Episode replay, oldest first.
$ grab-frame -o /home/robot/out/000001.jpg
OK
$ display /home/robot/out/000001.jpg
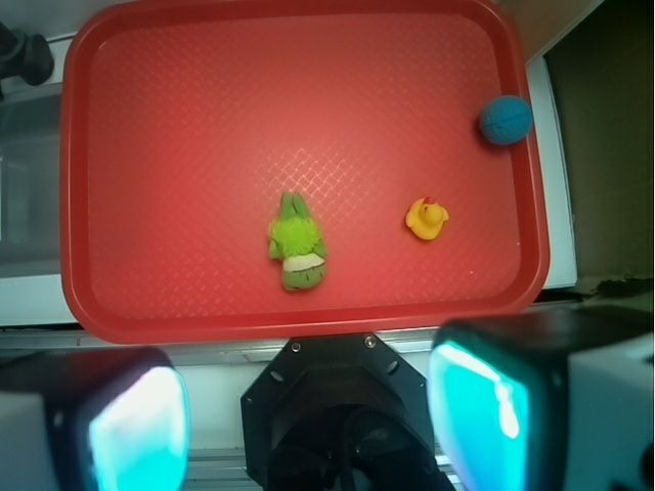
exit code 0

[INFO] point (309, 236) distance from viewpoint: 10.5 inches.
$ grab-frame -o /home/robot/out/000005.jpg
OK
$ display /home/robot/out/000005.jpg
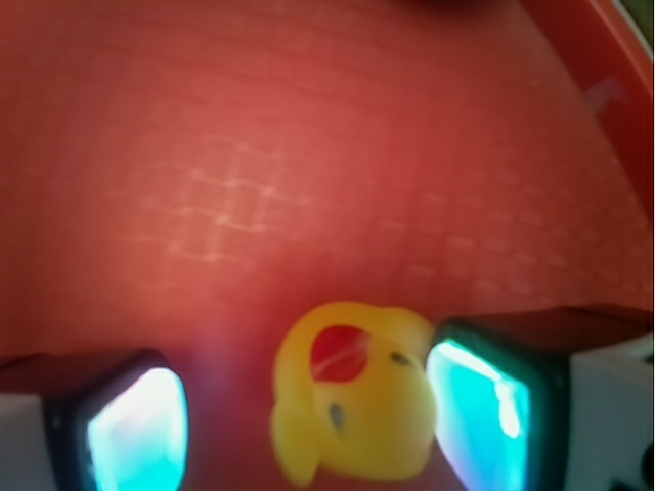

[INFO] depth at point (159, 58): 3.4 inches.
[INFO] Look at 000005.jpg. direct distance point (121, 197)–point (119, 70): 1.4 inches.
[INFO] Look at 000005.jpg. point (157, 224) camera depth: 3.3 inches.
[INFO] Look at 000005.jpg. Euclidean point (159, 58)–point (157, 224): 1.8 inches.
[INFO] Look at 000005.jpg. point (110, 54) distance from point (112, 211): 1.7 inches.
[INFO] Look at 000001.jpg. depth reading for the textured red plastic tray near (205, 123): 11.3 inches.
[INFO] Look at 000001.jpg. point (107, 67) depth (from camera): 11.3 inches.
